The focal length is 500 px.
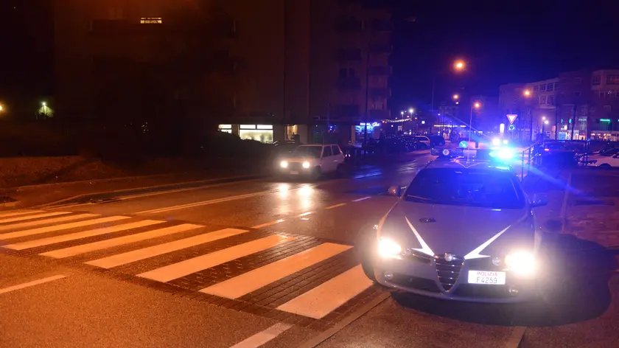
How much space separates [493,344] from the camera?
4.83 metres

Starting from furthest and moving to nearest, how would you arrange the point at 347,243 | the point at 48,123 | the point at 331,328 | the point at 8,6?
the point at 8,6 > the point at 48,123 > the point at 347,243 > the point at 331,328

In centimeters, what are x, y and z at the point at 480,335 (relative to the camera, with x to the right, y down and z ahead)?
(173, 163, 505)

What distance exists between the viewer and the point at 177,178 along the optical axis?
21.3 m

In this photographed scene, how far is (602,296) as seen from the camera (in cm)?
626

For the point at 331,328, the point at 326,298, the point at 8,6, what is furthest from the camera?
the point at 8,6

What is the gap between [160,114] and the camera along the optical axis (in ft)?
88.1

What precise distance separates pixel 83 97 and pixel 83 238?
2331 centimetres

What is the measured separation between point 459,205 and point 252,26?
147 feet

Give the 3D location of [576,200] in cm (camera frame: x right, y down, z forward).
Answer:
(829, 81, 1555)

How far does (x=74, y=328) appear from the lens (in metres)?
5.03

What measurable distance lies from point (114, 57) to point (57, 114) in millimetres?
7168

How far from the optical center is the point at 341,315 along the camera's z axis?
5.52m

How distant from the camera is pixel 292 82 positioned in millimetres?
49719

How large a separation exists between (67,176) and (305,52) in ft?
111

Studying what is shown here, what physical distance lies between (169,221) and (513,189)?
24.4 ft

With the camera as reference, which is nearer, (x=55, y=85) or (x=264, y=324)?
(x=264, y=324)

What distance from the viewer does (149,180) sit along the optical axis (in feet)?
66.7

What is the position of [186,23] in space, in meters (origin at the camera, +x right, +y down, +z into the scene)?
(-7.20, -8.75, 29.23)

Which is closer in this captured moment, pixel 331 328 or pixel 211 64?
pixel 331 328

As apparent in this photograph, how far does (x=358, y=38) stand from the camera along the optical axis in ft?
184

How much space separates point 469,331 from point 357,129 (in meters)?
69.6

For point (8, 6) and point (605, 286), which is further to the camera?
point (8, 6)
